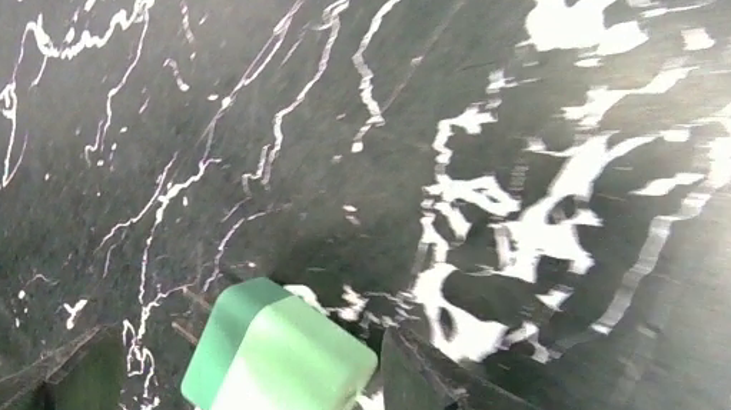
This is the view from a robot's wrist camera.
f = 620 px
the plug at (286,377) separation from fingertips (cm) = 2.6
